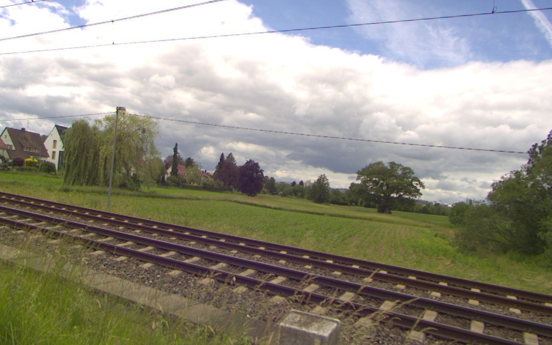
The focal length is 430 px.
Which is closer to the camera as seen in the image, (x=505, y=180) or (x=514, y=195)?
(x=514, y=195)

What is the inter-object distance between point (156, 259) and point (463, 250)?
36.8 meters

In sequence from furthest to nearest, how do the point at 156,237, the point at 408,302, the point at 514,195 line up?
the point at 514,195, the point at 156,237, the point at 408,302

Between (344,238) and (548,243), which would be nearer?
(548,243)

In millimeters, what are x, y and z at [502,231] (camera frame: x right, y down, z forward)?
(19910, 5104, 41033)

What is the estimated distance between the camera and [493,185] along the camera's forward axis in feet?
124

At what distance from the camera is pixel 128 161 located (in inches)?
2542

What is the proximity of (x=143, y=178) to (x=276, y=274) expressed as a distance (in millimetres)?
66078

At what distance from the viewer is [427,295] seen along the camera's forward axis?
854 cm

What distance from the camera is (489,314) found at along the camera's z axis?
692 centimetres

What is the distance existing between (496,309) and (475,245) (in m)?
32.8

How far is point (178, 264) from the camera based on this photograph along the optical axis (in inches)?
301

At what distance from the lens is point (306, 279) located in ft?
26.9

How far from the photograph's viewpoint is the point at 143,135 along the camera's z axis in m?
70.0

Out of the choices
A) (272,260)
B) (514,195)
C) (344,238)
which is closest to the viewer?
(272,260)

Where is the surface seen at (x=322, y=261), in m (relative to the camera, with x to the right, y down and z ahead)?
(1.17, 2.22, 11.30)

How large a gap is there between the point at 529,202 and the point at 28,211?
34.5m

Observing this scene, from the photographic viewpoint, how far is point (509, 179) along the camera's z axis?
37914 mm

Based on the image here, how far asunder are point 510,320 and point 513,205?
30033mm

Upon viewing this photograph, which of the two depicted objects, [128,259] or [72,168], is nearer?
[128,259]

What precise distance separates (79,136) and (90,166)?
207 inches

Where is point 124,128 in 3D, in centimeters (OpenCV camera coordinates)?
(-2388, -657, 6625)

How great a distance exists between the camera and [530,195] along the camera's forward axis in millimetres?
32694
